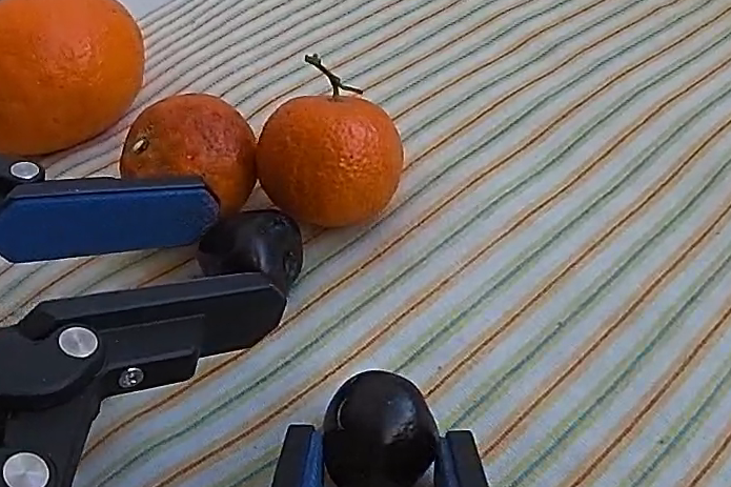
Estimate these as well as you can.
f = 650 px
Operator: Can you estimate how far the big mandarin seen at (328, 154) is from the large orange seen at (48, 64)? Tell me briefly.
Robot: I get 10.1 centimetres.
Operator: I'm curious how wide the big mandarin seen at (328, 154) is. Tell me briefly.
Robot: Roughly 3.7 centimetres.
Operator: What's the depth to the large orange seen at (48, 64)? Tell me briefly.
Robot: The camera is 17.6 centimetres from the large orange seen at (48, 64).
